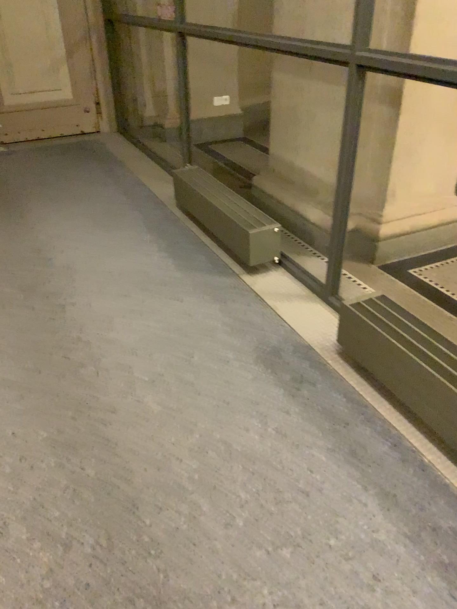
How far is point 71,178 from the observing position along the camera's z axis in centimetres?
434

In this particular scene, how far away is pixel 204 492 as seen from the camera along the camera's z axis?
163cm

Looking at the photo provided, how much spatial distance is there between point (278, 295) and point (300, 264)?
40 cm

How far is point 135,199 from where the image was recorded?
3893mm

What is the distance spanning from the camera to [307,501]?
5.22ft

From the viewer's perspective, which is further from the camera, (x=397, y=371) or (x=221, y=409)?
(x=221, y=409)

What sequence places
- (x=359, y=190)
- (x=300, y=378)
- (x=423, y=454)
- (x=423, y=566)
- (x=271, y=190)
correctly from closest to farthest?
(x=423, y=566) → (x=423, y=454) → (x=300, y=378) → (x=359, y=190) → (x=271, y=190)

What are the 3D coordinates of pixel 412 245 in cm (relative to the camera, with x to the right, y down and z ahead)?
(112, -32, 308)

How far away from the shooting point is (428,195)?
121 inches

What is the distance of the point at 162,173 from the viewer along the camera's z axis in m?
4.29

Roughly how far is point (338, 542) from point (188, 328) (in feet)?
3.98

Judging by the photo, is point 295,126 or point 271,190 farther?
point 271,190

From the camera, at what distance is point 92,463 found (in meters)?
1.73

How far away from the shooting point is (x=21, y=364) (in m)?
2.19

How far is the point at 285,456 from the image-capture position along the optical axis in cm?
174

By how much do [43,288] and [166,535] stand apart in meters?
1.70

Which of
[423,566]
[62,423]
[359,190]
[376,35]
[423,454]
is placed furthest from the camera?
[359,190]

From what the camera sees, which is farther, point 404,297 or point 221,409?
point 404,297

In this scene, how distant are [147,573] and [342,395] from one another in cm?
98

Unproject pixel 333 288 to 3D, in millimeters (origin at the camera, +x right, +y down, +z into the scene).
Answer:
(555, -53, 2645)

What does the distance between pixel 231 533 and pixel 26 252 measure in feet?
7.56

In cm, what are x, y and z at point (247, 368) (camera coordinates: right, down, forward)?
(9, 30, 215)

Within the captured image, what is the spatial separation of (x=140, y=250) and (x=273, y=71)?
140 cm
